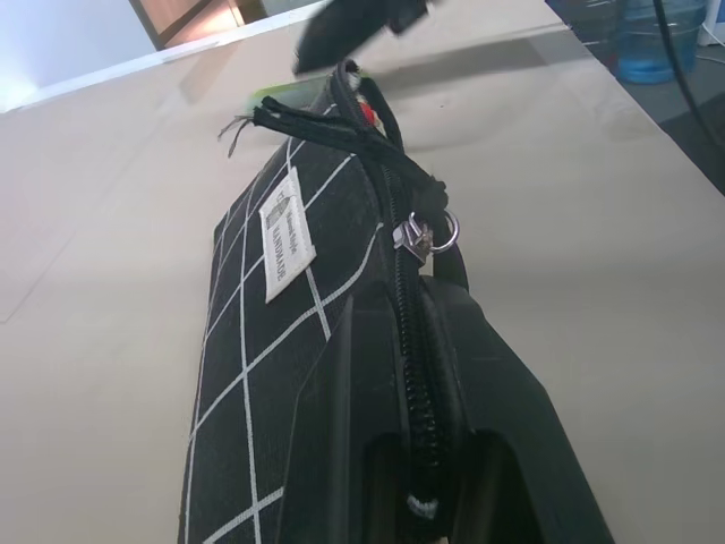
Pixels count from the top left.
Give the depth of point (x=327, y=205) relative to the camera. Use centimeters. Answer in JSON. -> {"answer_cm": 15.4}
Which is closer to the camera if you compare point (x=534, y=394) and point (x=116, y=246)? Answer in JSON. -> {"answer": "point (x=534, y=394)"}
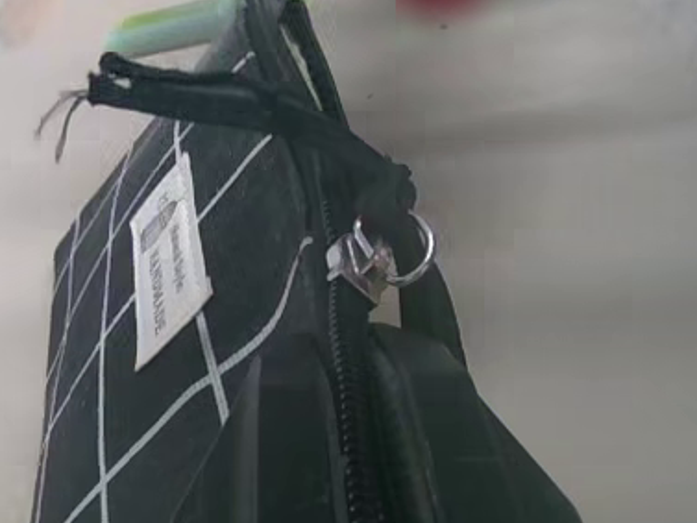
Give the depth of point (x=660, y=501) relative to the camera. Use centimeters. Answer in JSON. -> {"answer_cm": 14.9}
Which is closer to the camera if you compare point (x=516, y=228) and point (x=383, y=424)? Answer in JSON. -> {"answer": "point (x=383, y=424)"}
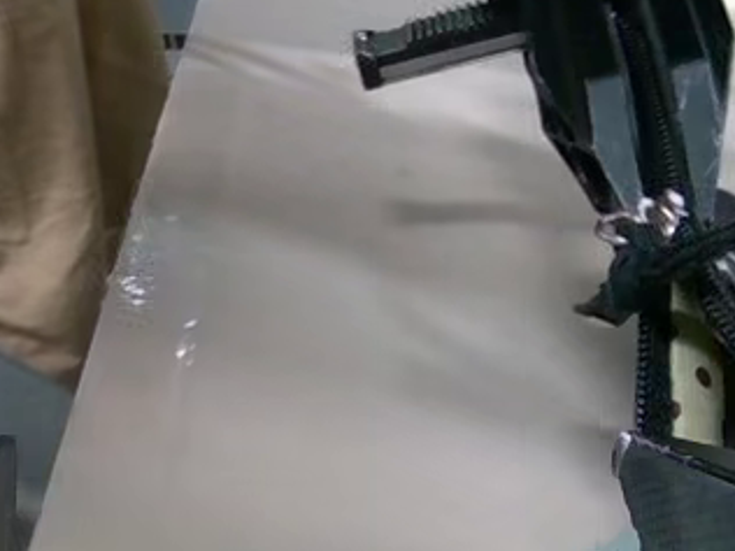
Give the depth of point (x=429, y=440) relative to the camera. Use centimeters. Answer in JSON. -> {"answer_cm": 23.2}
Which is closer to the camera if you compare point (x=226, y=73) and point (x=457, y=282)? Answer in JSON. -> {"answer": "point (x=457, y=282)"}
